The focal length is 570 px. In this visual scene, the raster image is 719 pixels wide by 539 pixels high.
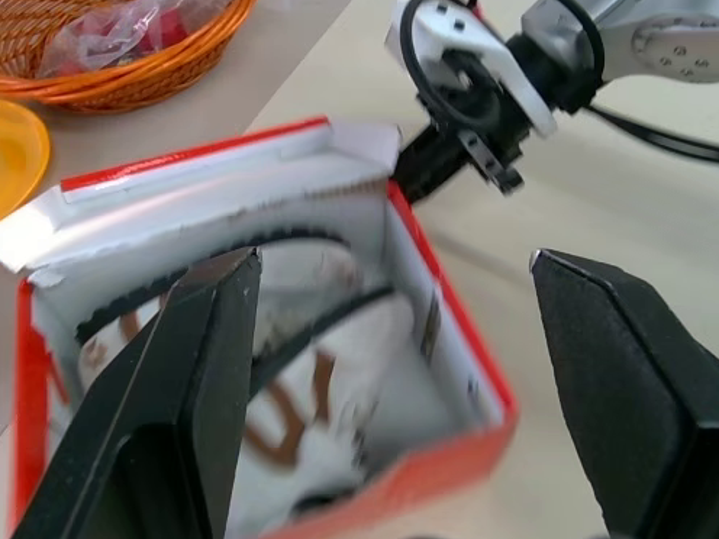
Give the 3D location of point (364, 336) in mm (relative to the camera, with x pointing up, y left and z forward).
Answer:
(-31, -2, 261)

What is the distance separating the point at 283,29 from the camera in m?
0.533

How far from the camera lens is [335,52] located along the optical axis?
0.502 m

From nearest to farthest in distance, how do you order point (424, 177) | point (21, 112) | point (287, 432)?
point (287, 432) < point (424, 177) < point (21, 112)

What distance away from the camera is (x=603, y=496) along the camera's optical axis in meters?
0.077

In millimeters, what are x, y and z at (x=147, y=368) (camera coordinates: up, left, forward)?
(-11, 24, 66)

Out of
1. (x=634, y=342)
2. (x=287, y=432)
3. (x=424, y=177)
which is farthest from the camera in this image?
(x=424, y=177)

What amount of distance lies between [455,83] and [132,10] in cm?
28.9

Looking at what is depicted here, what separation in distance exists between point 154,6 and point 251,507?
38.3cm

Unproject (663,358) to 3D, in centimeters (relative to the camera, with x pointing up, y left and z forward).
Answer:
(-1.0, -3.5, 6.6)

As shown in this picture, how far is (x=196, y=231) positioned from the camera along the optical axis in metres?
0.280

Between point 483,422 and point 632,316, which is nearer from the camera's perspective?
point 632,316

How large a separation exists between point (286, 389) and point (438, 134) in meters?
0.151

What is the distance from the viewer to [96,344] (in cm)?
27.0

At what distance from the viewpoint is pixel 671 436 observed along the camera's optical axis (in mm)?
63

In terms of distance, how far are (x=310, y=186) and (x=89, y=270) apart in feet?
0.376

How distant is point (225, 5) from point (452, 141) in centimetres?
27.6

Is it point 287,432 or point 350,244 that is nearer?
point 287,432

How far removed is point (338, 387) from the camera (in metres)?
0.251

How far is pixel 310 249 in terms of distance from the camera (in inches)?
11.43

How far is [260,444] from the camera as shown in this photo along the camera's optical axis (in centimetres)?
23.5

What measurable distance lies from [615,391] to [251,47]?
0.515 meters
